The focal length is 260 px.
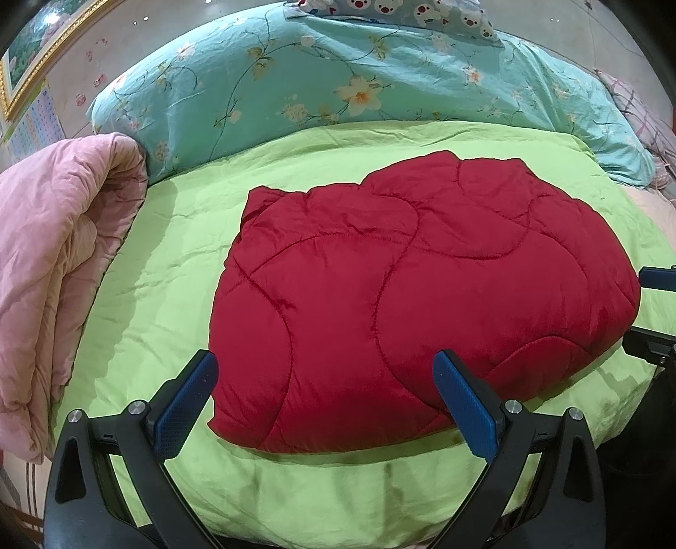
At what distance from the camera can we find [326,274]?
190 mm

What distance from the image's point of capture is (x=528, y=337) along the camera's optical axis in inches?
5.19

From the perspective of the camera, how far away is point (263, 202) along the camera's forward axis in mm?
290

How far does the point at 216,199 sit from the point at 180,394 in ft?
1.50

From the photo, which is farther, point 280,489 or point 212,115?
point 212,115

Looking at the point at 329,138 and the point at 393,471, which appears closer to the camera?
the point at 393,471

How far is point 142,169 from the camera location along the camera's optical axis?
47.8 centimetres

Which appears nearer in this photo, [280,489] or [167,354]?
[280,489]

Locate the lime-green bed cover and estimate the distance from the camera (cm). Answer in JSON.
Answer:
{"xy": [168, 270], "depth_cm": 35.8}

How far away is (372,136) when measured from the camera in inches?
19.67

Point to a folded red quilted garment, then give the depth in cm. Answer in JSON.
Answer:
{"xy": [422, 295], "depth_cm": 16.2}

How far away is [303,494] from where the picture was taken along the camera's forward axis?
0.16m

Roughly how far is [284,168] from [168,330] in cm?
36.6

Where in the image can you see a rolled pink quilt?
(50, 270)

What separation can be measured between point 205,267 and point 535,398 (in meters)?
0.43

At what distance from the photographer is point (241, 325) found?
0.612 feet

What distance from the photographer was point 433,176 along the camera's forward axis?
0.25m

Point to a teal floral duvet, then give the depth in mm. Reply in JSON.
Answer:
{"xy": [338, 71], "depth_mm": 412}

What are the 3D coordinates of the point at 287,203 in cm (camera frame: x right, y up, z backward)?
(-4.2, 7.9, -27.3)

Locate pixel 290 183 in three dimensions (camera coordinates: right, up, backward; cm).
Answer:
(-6.6, 16.9, -44.8)

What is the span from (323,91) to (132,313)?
21.43 inches
